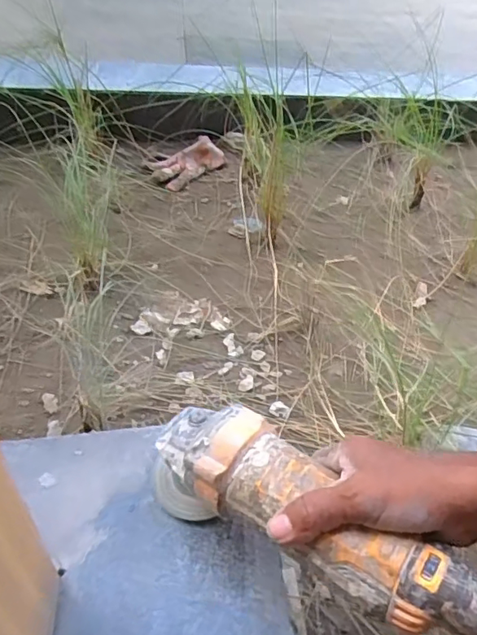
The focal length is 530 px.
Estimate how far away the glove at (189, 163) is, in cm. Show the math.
Opposite edges: (153, 181), (219, 149)
Actual span ≈ 15.1 cm
Span in the image = √((219 - 153)² + (181 - 149)²) = 73 px
Distance from the camera = focal length × actual span / span in the image = 530 × 15.1 / 73 = 109.6 cm
